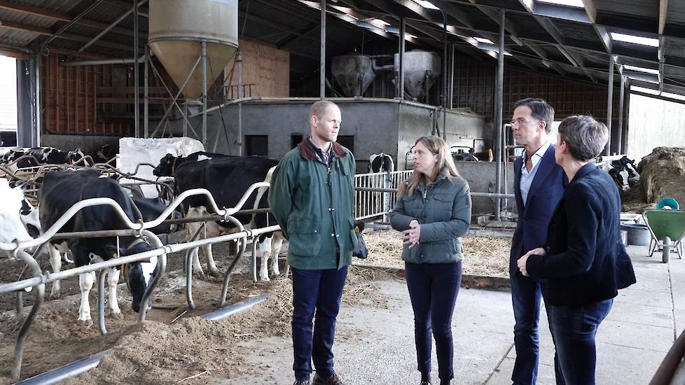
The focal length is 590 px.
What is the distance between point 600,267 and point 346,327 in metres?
2.81

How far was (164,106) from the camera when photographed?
918 inches

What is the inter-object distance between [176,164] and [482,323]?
629 cm

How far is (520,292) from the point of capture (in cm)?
344

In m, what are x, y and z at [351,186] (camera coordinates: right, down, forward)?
(0.06, -0.04, 3.88)

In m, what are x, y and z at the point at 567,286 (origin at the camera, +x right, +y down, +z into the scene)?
(1.03, 0.43, 2.71)

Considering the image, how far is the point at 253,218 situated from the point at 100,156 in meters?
19.0

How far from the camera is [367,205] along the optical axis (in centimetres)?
1164

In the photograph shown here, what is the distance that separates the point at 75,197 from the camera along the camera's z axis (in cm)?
605

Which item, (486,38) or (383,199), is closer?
(383,199)

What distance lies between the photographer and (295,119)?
19.8 metres

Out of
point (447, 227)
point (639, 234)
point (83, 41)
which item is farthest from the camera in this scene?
point (83, 41)

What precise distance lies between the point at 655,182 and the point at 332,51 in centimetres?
2197

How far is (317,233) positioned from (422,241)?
638mm

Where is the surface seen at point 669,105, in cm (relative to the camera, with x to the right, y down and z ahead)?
(1880, -502, 3403)

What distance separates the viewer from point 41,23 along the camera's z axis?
75.8ft

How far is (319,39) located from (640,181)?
63.5 feet

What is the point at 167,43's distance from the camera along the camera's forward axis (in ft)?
49.8

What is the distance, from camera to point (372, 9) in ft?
72.3

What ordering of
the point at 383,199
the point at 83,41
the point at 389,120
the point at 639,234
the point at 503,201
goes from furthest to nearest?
the point at 83,41, the point at 389,120, the point at 503,201, the point at 383,199, the point at 639,234

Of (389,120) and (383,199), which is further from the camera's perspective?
(389,120)

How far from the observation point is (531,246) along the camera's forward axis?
3352mm
